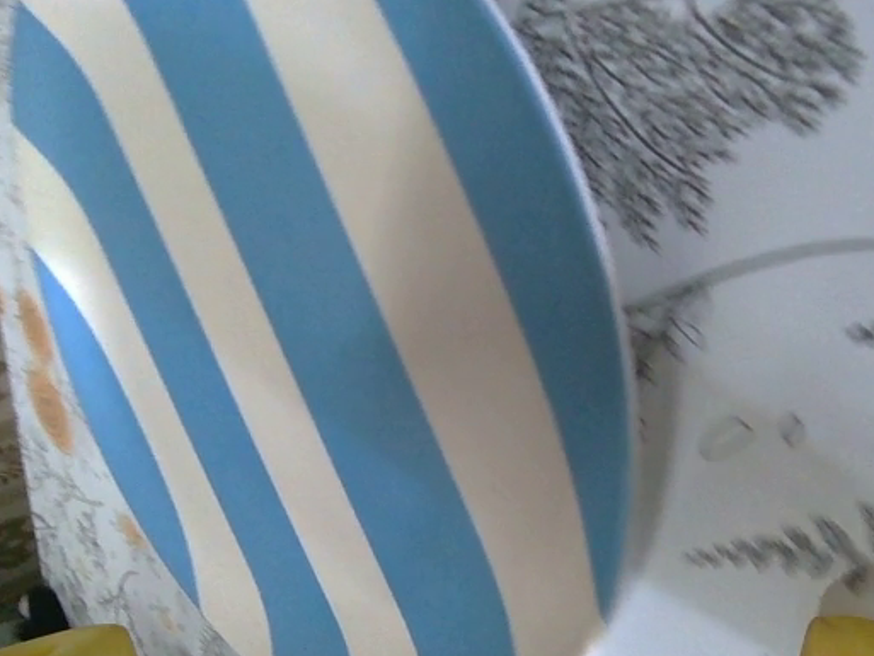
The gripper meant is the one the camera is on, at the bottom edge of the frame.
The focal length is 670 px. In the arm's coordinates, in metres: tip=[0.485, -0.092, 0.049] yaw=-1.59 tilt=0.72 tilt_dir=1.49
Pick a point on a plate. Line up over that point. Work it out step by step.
Plate: pixel (317, 253)
Where the gripper would land: (583, 553)
Error right in the image ≈ -0.062 m
Error up in the image ≈ 0.045 m
Image right, in the arm's axes = (cos(yaw), sin(yaw)) = (cos(-1.59), sin(-1.59)) = (-0.019, -1.000)
Image up, in the arm's axes = (-sin(yaw), cos(yaw)) = (1.000, -0.019)
Move = error right × image right + error up × image up = -0.062 × (-0.019, -1.000) + 0.045 × (1.000, -0.019) = (0.046, 0.061) m
Target = tip + move = (0.485, -0.092) + (0.046, 0.061) = (0.531, -0.031) m
Length of the move = √(0.046² + 0.061²) = 0.076 m
Lined up before moving (within 0.02 m)? 0.076 ≥ 0.02, so no
